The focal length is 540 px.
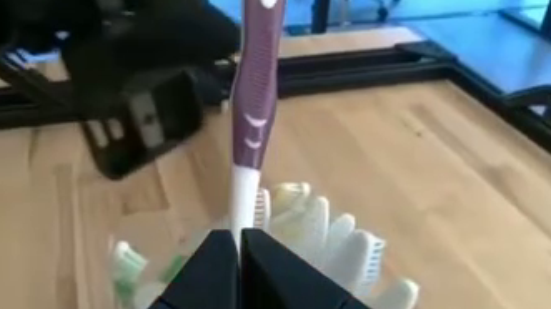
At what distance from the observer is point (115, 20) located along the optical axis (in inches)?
7.55

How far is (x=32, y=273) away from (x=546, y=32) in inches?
136.86

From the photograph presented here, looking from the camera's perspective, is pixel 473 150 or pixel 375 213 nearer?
pixel 375 213

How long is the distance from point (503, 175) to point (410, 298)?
1.327 feet

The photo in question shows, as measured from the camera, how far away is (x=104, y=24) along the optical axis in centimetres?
19.1

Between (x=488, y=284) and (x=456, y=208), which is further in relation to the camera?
(x=456, y=208)

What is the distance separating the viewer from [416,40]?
0.82 m

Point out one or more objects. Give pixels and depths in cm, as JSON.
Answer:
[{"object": "purple-and-white toothbrush", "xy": [253, 58], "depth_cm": 10.8}]

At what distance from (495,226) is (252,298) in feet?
1.51

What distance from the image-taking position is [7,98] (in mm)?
597

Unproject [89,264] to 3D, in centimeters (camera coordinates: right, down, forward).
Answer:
(-15.1, 9.0, 42.0)

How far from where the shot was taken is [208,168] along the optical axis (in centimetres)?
54.3

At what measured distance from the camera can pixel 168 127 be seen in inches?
9.41

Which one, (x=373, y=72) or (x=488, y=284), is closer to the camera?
(x=488, y=284)

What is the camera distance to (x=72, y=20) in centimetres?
19.5

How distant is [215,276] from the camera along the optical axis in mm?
81

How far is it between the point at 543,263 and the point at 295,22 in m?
2.73

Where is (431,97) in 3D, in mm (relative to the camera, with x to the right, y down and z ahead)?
(190, -71, 704)
